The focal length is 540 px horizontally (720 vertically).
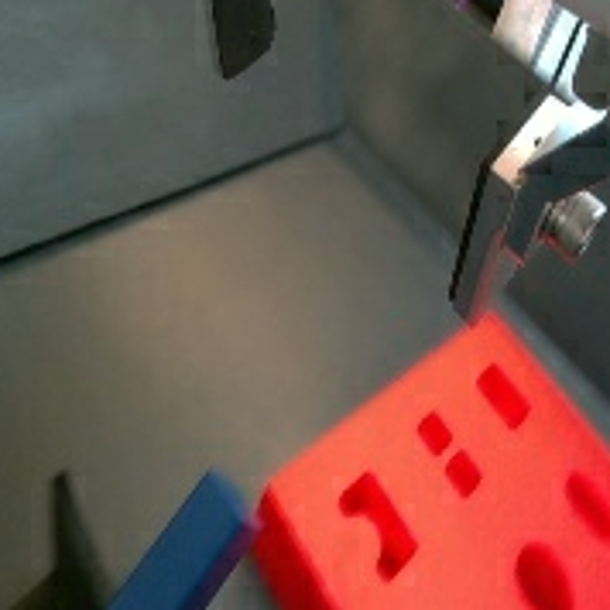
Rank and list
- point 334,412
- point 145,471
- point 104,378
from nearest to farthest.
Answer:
point 145,471 → point 104,378 → point 334,412

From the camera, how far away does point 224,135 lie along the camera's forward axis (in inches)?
19.30

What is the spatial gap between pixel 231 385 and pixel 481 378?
7.12 inches

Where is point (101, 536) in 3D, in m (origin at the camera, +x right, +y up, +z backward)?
(-0.111, -0.094, -0.300)

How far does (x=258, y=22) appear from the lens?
0.516ft

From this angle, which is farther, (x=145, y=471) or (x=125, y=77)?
(x=125, y=77)

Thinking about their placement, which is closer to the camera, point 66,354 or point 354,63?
point 66,354

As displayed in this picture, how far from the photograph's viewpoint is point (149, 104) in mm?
439

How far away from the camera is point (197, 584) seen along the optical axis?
196mm

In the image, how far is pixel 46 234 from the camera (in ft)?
1.263

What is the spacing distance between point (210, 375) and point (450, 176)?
302mm

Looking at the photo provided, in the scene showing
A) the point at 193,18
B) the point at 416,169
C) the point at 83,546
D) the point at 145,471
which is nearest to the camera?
the point at 83,546

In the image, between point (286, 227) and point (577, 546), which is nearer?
point (577, 546)

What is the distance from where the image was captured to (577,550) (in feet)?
1.073

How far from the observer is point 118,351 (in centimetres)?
36.3

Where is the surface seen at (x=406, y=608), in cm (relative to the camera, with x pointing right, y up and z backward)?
(5.1, -11.5, -27.6)

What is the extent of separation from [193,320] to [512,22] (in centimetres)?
38.5

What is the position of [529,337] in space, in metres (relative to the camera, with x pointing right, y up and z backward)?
(0.214, -0.023, -0.505)

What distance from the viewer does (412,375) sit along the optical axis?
1.189 feet

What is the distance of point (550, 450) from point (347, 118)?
0.353m

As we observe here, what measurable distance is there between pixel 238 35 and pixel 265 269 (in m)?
0.295

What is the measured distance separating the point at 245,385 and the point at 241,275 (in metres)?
0.081

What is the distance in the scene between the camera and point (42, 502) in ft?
0.985
